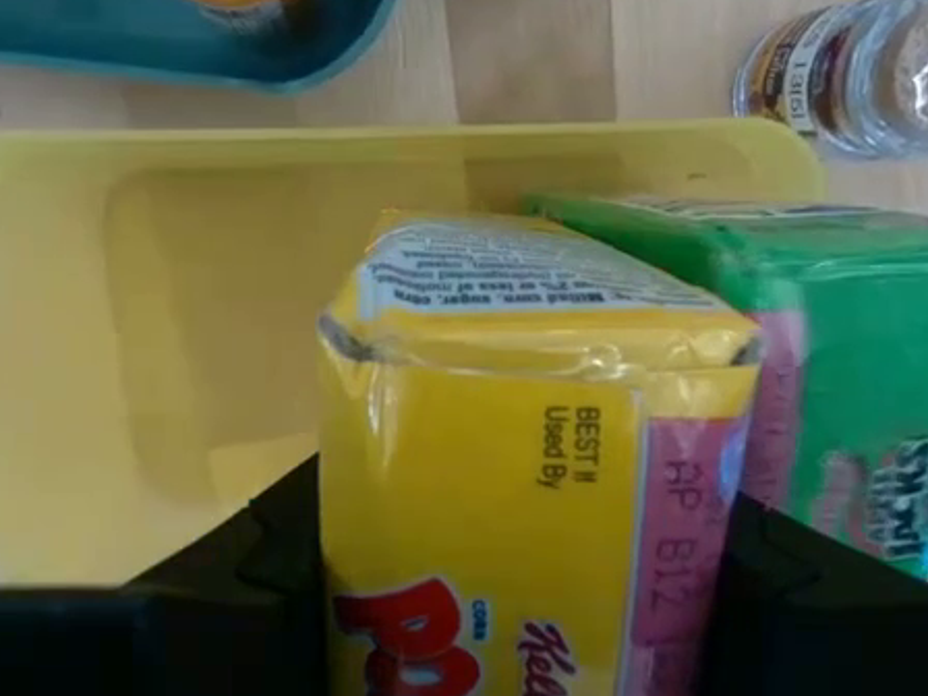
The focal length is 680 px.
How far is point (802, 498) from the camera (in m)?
0.10
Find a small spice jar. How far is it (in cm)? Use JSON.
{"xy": [883, 73], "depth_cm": 15.1}
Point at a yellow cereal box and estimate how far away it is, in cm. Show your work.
Position in the image: (539, 373)
Edge pixels: (322, 465), (738, 465)
Apparent size = 738 - 322 = 416 px
Physical size: about 4.0 cm
Distance = focal length * physical size / apparent size = 680 * 4.0 / 416 = 6.5 cm
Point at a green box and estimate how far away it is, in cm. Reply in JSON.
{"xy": [866, 282], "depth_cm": 8.9}
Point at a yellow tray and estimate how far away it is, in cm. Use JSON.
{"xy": [137, 255], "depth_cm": 19.8}
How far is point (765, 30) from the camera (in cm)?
20.0
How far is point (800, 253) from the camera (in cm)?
9.0
